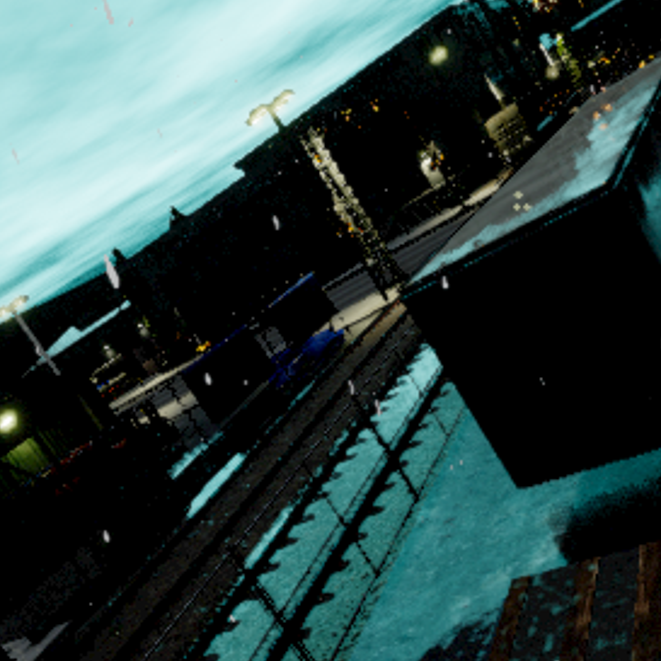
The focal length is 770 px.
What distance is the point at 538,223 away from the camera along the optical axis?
8027 millimetres

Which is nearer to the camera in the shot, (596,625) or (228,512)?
(596,625)

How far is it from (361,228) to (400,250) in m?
17.5

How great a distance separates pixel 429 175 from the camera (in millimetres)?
71796

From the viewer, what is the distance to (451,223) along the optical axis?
169 ft

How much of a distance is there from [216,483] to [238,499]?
12.6ft

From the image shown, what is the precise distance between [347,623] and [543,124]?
5462 centimetres

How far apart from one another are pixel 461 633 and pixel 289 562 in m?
4.78

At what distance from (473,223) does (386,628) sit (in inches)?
222

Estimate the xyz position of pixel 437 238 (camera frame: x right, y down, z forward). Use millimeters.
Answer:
(6790, -5651, 48736)

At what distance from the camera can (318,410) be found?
75.3 ft

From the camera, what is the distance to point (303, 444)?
66.0 ft

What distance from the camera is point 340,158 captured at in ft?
230

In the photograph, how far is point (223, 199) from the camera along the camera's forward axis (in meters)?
63.9

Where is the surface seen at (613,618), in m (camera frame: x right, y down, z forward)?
(2.12, 2.15, 5.62)

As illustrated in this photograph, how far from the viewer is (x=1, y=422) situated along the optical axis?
2750 centimetres

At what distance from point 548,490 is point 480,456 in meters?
2.56

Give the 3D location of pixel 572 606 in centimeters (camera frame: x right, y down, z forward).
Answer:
(193, 220, 599)

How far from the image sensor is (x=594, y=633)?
559cm
